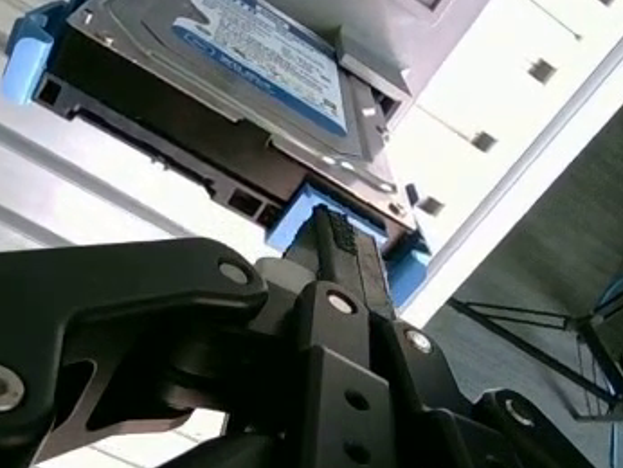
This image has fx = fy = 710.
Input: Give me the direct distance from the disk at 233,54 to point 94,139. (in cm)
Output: 14.9 centimetres
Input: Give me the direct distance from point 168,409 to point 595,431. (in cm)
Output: 163.2 centimetres
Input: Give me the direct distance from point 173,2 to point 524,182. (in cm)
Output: 20.5 centimetres
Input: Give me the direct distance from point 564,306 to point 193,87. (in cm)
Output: 132.9 centimetres
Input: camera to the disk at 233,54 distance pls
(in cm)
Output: 21.3 centimetres
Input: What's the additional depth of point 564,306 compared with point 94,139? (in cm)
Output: 104.9 centimetres
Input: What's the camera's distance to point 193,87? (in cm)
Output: 17.6 centimetres
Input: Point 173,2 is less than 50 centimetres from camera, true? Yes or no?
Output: Yes
